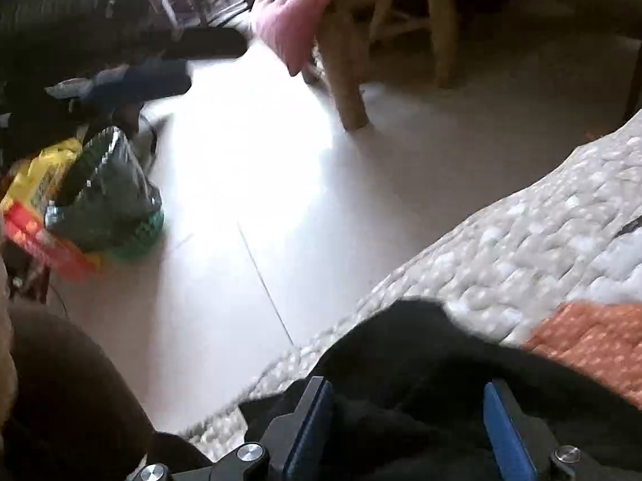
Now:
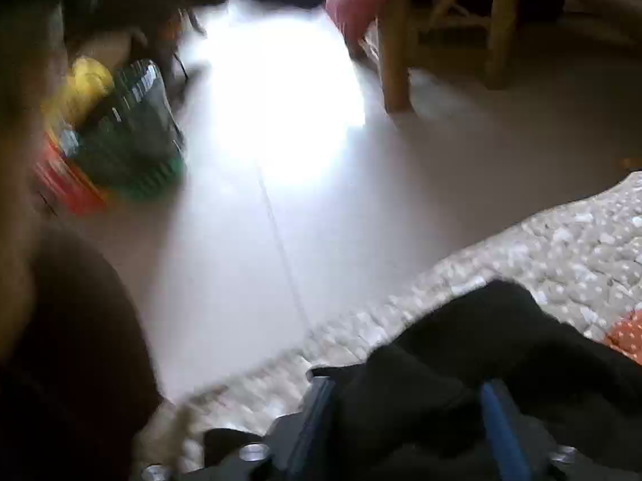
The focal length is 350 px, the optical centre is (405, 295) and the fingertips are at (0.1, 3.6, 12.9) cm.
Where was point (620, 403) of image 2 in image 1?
[544, 409]
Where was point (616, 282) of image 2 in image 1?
[544, 275]
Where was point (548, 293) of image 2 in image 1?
[469, 300]
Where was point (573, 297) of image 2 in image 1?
[497, 300]
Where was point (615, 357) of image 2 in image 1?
[532, 362]
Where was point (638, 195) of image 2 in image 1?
[577, 172]
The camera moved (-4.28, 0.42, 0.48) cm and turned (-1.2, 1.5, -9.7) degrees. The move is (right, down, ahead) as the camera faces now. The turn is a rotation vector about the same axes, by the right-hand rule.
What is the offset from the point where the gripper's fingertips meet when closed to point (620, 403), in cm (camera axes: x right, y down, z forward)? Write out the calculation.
Match in image 1: (544, 409)
Lens distortion: too large to triangulate
Depth by eye ~ 11.1 cm
Right of the camera ~ 8.2 cm
Down from the camera ~ 4.1 cm
Offset = (right, down, depth) - fingertips = (8.2, 4.1, 11.1) - (0.1, 3.6, 12.9) = (8.1, 0.5, -1.8) cm
Between the fingers? no
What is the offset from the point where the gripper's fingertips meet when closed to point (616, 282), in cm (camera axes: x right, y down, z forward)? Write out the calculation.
Match in image 1: (544, 275)
Lens distortion: too large to triangulate
Depth by eye ~ 15.1 cm
Right of the camera ~ 10.4 cm
Down from the camera ~ -0.6 cm
Offset = (right, down, depth) - fingertips = (10.4, -0.6, 15.1) - (0.1, 3.6, 12.9) = (10.3, -4.2, 2.2) cm
Between the fingers? no
